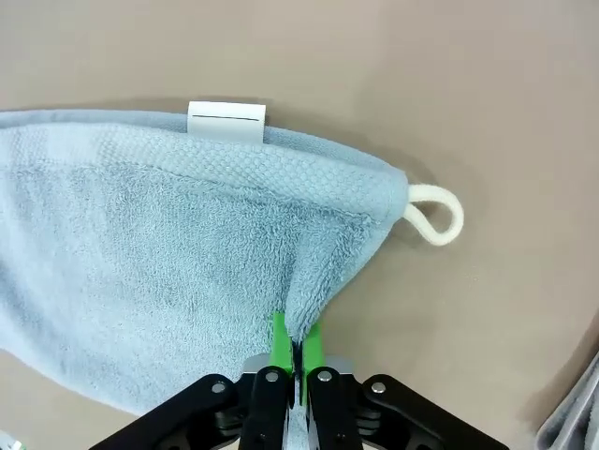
(1) Please estimate how far the point at (67, 363) lies from the white label at pixel (226, 122). Answer in m.
Solution: roughly 0.170 m
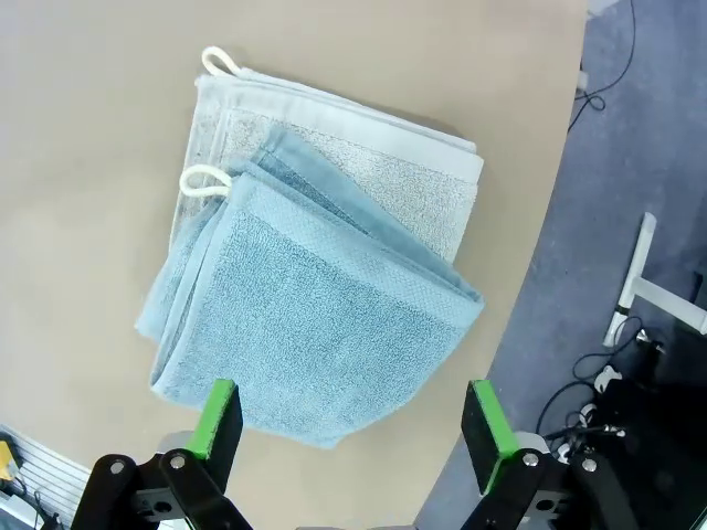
(2) Please estimate how far the whitish towel at pixel (376, 166) lies from the pale blue towel at pixel (319, 319). Answer in m.
Solution: roughly 0.107 m
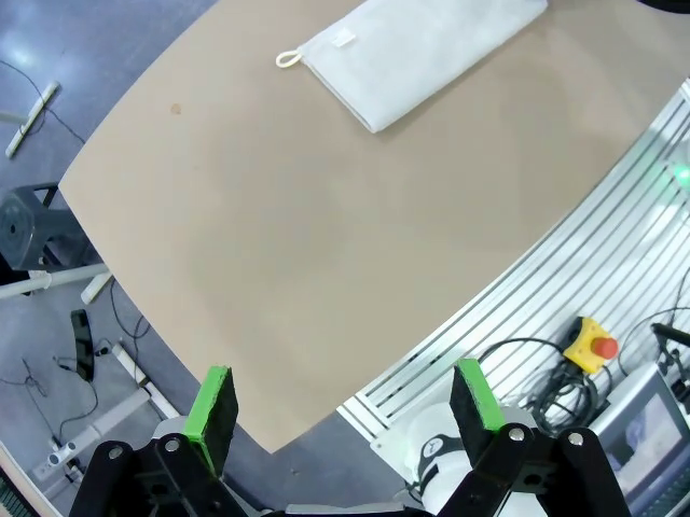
(3) Please estimate how far the towel at pixel (421, 55) lies from the point at (16, 239). Answer in m.
Solution: roughly 1.495 m
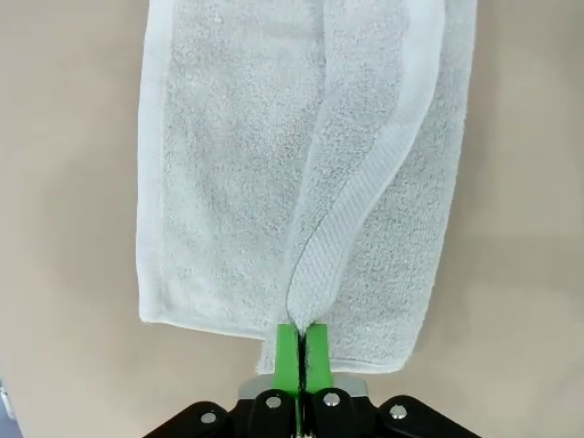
(4) Please estimate how far the point at (162, 382) lies from the point at (83, 111). Answer in m.
Solution: roughly 0.202 m
